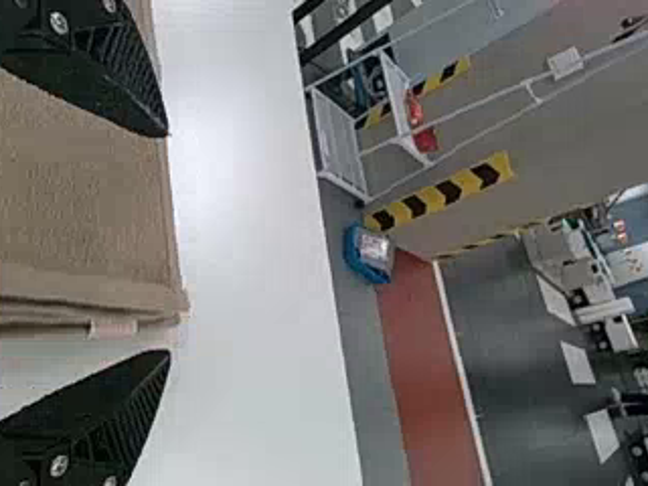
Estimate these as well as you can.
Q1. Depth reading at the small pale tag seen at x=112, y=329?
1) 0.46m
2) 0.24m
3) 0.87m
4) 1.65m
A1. 2

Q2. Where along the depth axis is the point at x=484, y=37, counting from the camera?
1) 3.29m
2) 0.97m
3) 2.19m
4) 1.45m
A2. 3

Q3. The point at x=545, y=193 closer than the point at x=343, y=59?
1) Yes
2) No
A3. 1

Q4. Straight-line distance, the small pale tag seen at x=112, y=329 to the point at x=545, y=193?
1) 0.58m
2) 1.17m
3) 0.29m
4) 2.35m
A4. 4

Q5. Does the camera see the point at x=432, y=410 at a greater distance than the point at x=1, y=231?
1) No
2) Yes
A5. 2

